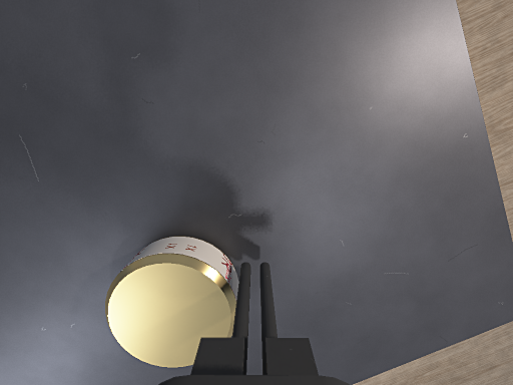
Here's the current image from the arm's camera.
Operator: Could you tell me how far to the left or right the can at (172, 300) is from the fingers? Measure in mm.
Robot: Left by 51 mm
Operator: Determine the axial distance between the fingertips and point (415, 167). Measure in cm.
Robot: Approx. 1.9 cm
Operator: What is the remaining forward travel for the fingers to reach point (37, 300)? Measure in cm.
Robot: Approx. 1.2 cm
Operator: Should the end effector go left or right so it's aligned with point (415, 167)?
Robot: Right
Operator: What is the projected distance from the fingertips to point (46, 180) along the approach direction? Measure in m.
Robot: Approx. 0.011 m
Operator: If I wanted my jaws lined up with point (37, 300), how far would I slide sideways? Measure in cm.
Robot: Left by 16.8 cm
